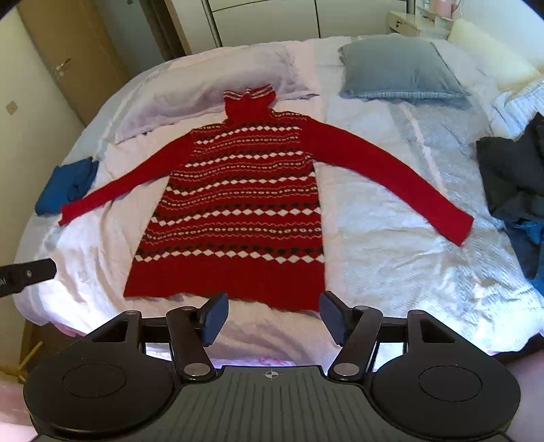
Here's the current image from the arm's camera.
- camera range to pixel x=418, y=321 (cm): 7.8
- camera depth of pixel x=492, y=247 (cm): 37.4
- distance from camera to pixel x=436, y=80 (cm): 56.4
